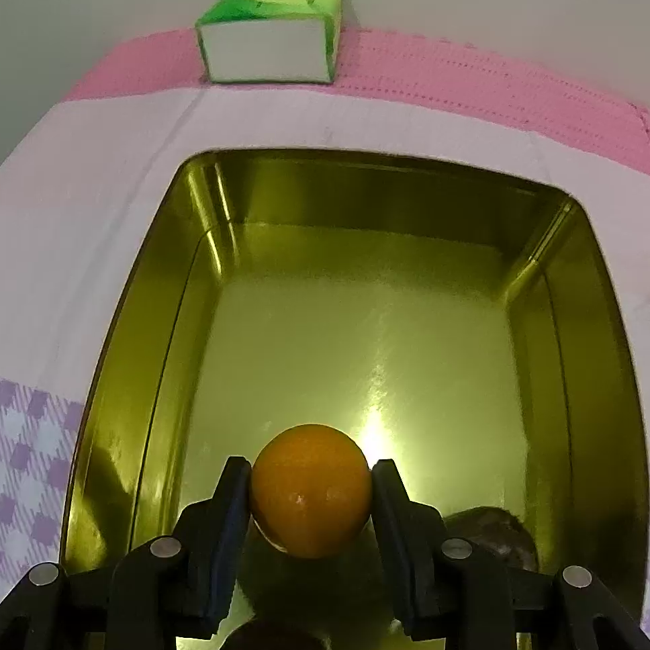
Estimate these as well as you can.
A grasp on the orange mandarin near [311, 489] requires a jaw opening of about 3.3 cm.
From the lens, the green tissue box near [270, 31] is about 21.3 cm away.
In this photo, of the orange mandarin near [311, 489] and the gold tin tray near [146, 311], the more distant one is the gold tin tray.
